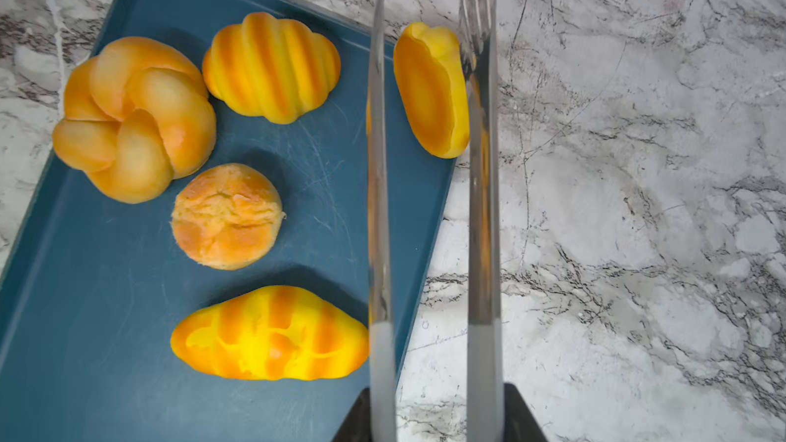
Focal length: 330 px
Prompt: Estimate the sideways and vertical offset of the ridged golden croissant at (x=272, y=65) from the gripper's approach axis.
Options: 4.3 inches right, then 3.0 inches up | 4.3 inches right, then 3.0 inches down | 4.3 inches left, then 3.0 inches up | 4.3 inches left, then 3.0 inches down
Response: 4.3 inches left, then 3.0 inches up

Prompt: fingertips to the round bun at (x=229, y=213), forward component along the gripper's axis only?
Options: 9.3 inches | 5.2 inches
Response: 5.2 inches

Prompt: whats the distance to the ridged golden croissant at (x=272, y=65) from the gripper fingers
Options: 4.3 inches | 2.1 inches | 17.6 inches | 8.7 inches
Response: 8.7 inches

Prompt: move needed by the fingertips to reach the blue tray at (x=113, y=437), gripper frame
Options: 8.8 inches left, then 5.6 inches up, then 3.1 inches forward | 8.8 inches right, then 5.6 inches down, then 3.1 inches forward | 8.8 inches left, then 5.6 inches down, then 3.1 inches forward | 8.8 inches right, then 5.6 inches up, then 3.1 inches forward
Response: 8.8 inches left, then 5.6 inches down, then 3.1 inches forward

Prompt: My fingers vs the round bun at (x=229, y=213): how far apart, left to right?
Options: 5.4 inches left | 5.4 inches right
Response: 5.4 inches left

